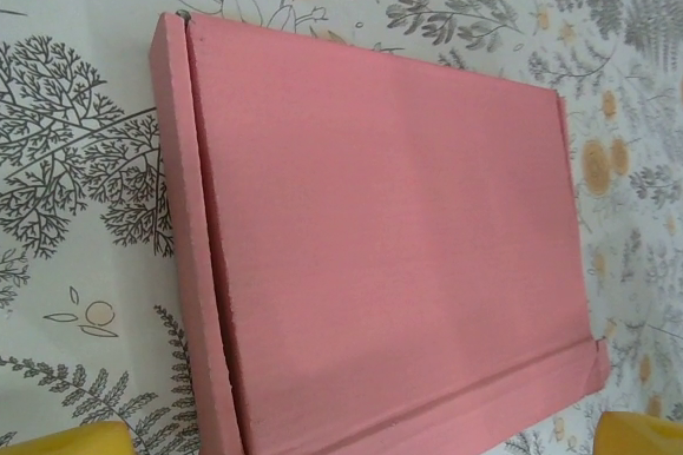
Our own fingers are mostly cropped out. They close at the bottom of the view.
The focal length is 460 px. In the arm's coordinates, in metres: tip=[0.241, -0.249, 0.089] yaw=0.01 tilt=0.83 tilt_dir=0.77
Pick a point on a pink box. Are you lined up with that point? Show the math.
Pink box: pixel (373, 205)
Where the gripper would land if lowered vertically: (264, 406)
Error right in the picture: about 0.042 m
Error up in the picture: about 0.062 m
Picture right, in the arm's axes = (cos(yaw), sin(yaw)) = (cos(0.01), sin(0.01)) = (1.000, 0.010)
Picture up, in the arm's axes = (-sin(yaw), cos(yaw)) = (-0.010, 1.000)
Move = error right * picture right + error up * picture up = 0.042 * (1.000, 0.010) + 0.062 * (-0.010, 1.000) = (0.041, 0.062) m
Goal = tip + move = (0.241, -0.249) + (0.041, 0.062) = (0.282, -0.187) m
Distance to move = sqrt(0.041^2 + 0.062^2) = 0.074 m
Lined up (within 0.02 m)? 0.074 >= 0.02, so no
